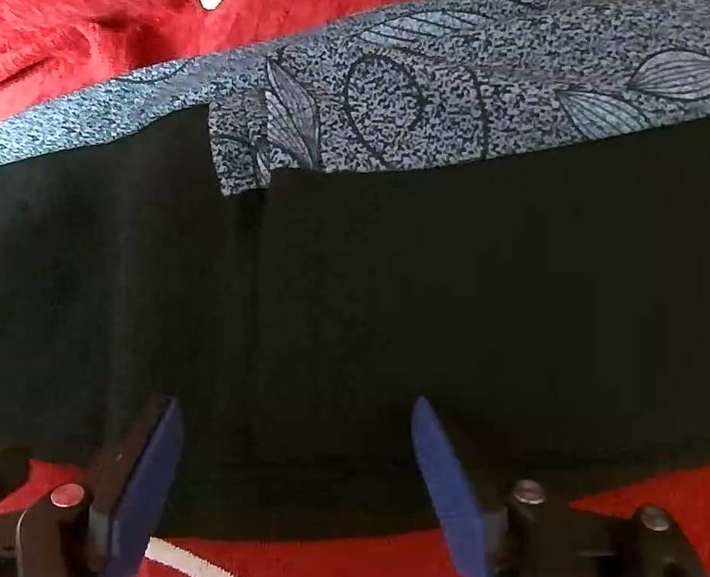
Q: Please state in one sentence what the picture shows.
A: The picture shows the two open fingers of a gripper over a dark piece of fabric with a blue-grey leaf-patterned band, lying on a red textile.
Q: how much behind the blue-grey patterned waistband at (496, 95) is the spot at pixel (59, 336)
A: 5.8 cm
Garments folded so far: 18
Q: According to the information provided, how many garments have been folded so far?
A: 18 garments
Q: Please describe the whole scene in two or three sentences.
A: A black cloth item, which appears to be a garment, lies across a red fabric surface. A blue-grey band decorated with leaf outlines runs along its upper edge, with a fold or overlap left of centre. Two gripper fingers with blue inner pads extend into view from the bottom, spaced apart.
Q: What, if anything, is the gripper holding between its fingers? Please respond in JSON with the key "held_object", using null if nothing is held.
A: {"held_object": null}
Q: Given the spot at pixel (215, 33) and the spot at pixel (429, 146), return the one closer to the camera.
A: the spot at pixel (429, 146)
